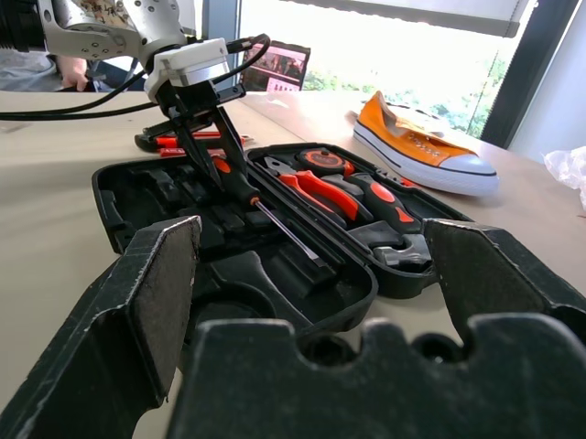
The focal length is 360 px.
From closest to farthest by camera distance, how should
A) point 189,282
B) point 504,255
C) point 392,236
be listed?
point 504,255 → point 189,282 → point 392,236

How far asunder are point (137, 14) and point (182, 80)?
83 millimetres

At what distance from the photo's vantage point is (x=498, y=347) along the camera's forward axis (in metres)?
0.05

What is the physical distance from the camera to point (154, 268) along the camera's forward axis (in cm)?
6.7

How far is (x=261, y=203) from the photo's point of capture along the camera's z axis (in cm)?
31.6

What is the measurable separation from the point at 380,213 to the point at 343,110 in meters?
0.49

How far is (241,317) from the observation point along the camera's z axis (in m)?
0.22

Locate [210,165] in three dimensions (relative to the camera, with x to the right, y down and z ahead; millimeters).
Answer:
(-69, -48, 322)

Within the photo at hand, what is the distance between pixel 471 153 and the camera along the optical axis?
0.47 m

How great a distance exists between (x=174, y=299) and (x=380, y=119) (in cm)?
55.6

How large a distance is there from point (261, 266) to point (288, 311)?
0.141 feet

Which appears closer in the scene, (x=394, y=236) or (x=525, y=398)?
(x=525, y=398)

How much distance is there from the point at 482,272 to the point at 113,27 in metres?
0.35

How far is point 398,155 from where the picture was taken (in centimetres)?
50.3

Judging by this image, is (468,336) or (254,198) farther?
(254,198)

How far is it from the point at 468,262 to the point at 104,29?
1.145 ft

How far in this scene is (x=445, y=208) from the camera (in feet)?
1.18

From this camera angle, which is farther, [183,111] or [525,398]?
[183,111]

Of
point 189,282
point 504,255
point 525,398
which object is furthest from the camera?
point 189,282

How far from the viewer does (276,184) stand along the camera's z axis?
0.34 m

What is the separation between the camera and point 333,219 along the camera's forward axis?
12.23 inches

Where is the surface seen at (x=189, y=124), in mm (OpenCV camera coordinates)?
(-91, -86, 332)

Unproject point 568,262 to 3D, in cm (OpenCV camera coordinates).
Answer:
(28.5, 4.5, 36.1)
